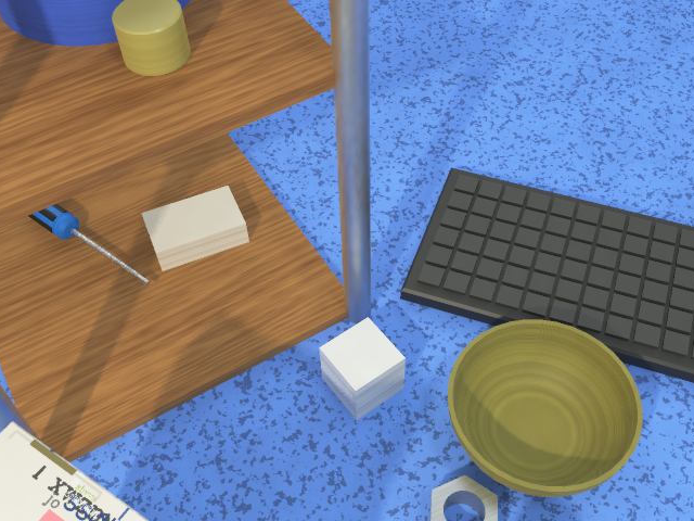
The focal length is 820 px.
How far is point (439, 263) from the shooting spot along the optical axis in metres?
0.592

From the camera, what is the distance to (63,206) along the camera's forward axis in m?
0.646

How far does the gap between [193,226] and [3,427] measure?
0.679 feet

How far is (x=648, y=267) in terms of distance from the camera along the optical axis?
58.4 cm

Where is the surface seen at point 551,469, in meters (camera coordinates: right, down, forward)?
(0.127, 0.130, 0.506)

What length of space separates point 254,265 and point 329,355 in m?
0.117

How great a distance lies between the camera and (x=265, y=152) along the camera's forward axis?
2.268 ft

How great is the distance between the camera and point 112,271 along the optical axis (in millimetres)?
605

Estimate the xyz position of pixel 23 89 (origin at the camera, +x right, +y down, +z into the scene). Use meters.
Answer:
(-0.162, -0.086, 0.410)

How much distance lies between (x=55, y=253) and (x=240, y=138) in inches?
7.21

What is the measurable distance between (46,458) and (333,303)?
271mm

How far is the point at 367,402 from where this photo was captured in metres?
0.526

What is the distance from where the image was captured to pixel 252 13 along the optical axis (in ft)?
1.457

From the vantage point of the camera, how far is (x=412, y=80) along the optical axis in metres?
0.743
